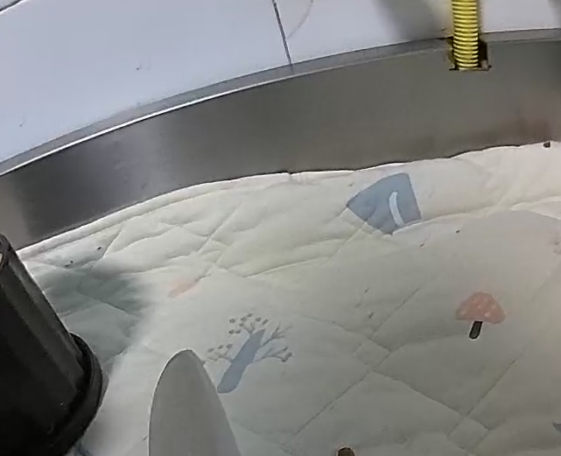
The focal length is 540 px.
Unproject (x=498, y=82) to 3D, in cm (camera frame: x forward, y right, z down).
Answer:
(35.6, 15.4, -11.1)

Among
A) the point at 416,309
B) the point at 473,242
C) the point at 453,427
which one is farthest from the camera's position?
the point at 473,242

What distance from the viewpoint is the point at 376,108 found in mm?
362

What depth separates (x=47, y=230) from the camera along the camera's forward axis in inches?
14.92

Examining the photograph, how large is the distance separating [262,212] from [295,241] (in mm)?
30

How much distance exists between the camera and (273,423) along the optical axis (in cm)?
26.2

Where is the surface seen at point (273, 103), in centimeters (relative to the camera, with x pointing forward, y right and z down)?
(35.3, -0.4, -8.4)

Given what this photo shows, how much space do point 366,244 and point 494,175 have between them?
4.14 inches

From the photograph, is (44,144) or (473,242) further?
(44,144)

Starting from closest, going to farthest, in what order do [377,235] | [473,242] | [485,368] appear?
[485,368], [473,242], [377,235]

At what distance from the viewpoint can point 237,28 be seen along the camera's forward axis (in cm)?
34.8

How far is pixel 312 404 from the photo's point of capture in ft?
0.873

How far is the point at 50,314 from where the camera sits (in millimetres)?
286

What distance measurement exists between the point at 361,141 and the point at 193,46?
13.1 cm

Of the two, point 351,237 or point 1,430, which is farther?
point 351,237

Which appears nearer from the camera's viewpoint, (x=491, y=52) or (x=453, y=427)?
(x=453, y=427)

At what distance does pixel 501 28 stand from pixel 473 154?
0.102 meters

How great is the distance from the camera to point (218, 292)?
1.161ft

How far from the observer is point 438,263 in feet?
1.068

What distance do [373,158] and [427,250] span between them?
0.082 m

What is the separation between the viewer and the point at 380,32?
0.357 m

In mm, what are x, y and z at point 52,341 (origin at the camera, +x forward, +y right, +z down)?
(277, -128, 59)

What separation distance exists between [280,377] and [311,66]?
204 millimetres
